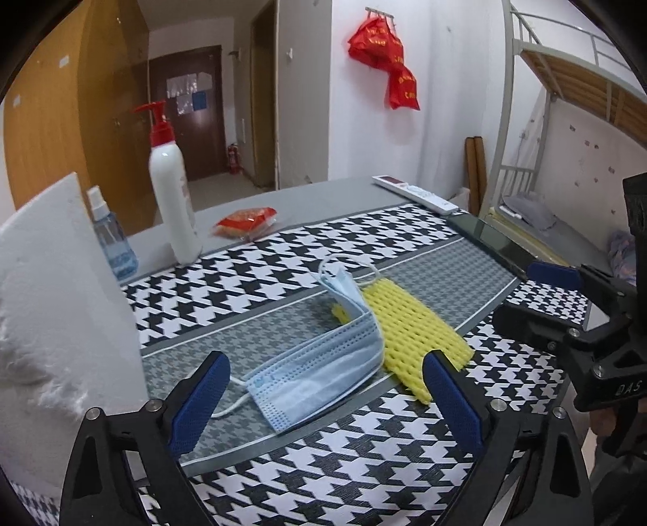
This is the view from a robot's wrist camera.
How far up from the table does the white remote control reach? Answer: 0.022 m.
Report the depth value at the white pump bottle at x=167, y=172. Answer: 0.203 m.
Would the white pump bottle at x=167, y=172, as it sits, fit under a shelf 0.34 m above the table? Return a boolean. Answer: True
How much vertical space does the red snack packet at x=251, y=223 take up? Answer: 0.029 m.
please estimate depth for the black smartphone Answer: 0.287 m.
